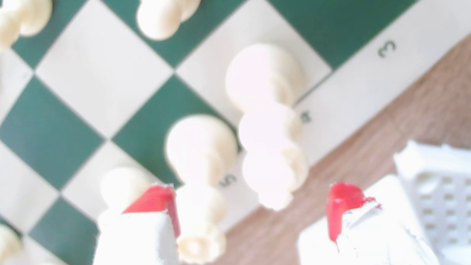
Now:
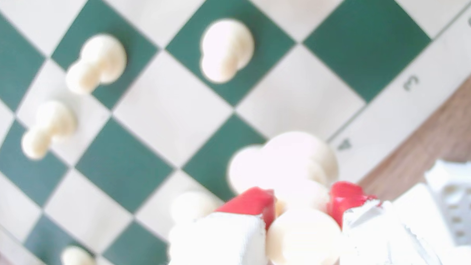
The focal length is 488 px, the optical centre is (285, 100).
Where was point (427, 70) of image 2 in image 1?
[407, 35]
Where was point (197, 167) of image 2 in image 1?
[130, 138]
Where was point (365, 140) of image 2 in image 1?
[327, 114]
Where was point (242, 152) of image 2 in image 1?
[182, 122]
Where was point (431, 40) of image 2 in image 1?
[415, 0]
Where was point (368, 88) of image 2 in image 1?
[336, 52]
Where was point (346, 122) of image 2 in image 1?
[306, 91]
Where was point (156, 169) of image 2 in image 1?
[84, 139]
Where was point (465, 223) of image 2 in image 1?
[437, 215]
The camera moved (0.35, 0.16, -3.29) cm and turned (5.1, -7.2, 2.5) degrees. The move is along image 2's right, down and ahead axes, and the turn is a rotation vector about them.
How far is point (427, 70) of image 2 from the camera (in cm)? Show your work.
Same point in image 1: (407, 35)
Lens distortion: too large to triangulate
Depth by eye ~ 18.6 cm
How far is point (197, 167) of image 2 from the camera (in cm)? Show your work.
Same point in image 1: (130, 138)
Lens distortion: too large to triangulate
Depth by eye ~ 20.2 cm
